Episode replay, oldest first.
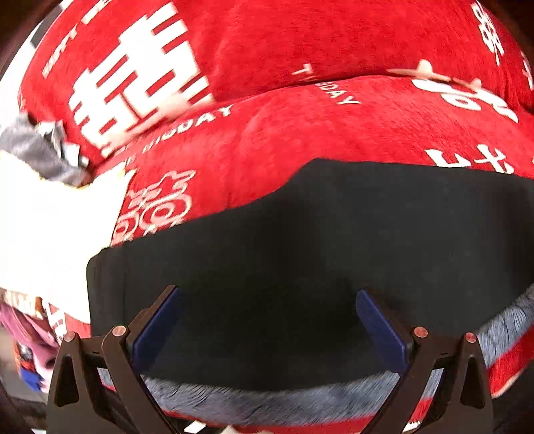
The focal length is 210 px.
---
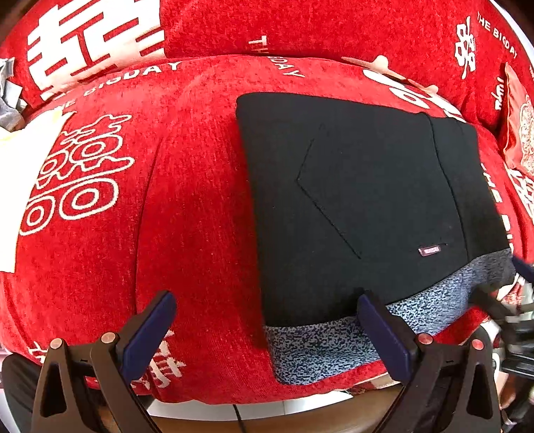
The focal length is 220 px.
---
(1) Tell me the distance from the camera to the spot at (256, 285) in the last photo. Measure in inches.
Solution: 6.2 inches
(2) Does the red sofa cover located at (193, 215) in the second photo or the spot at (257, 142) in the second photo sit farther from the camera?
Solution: the red sofa cover located at (193, 215) in the second photo
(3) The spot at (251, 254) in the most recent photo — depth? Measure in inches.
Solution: 6.5 inches
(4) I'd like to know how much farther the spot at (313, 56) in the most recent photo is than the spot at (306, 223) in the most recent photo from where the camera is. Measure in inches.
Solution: 8.7 inches
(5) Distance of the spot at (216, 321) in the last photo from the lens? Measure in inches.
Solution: 5.8 inches
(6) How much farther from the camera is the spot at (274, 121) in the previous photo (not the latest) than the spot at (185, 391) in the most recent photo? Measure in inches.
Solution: 5.5 inches
